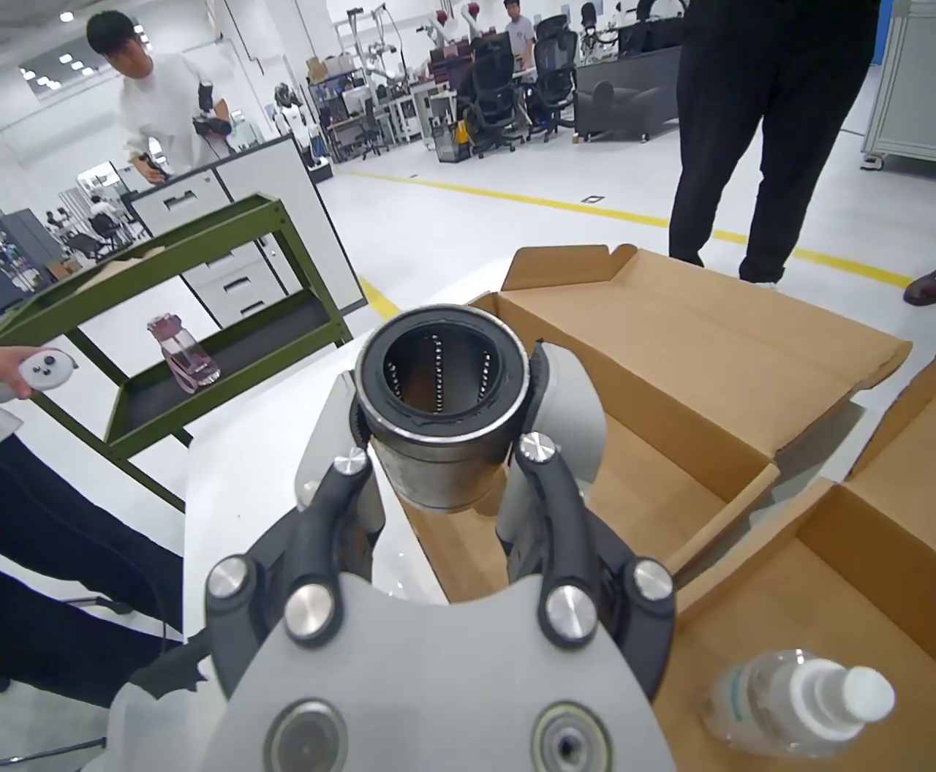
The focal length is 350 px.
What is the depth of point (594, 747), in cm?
4.2
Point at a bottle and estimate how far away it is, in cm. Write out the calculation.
Position in the image: (193, 368)
Endpoints: (166, 360), (197, 342)
Size in pixels = √((197 − 166)² + (360 − 342)²) = 36 px
Real size ≈ 9.2 cm
Depth = focal length × real size ÷ size in pixels = 350 × 9.2 ÷ 36 = 89.4 cm
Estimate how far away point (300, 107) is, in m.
4.79
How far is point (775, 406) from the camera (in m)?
0.24
